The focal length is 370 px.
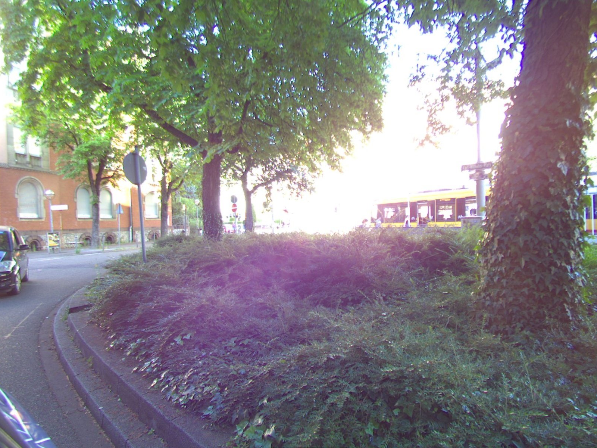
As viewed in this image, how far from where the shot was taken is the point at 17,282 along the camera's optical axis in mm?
8820

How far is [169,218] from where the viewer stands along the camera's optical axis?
36.4 metres

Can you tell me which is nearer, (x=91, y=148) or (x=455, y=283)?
(x=455, y=283)

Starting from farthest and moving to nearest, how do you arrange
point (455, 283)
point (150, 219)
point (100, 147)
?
1. point (150, 219)
2. point (100, 147)
3. point (455, 283)

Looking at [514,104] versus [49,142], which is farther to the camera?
[49,142]

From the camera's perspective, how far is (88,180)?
2538 centimetres

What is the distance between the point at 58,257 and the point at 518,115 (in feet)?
79.8

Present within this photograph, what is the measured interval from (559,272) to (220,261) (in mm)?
4020

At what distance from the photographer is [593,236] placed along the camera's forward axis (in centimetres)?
294

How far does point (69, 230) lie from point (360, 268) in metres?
28.9

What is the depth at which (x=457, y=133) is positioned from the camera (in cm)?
815

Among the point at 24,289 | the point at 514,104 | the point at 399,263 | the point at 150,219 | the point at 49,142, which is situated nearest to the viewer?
the point at 514,104

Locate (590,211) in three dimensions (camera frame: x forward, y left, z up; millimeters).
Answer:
(2903, -2329, 98)

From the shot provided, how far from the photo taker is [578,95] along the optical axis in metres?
2.95

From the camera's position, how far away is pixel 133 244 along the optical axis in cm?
3257

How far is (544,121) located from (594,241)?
3.40 feet

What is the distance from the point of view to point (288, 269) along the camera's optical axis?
5389 mm

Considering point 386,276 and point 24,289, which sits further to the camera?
point 24,289

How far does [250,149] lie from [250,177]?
11299 millimetres

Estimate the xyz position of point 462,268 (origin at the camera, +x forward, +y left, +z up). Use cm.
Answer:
(587, -263, -68)

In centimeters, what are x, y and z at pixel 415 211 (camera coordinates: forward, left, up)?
(2801, -891, 96)

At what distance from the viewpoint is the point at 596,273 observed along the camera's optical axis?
114 inches

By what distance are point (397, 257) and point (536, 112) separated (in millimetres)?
2744
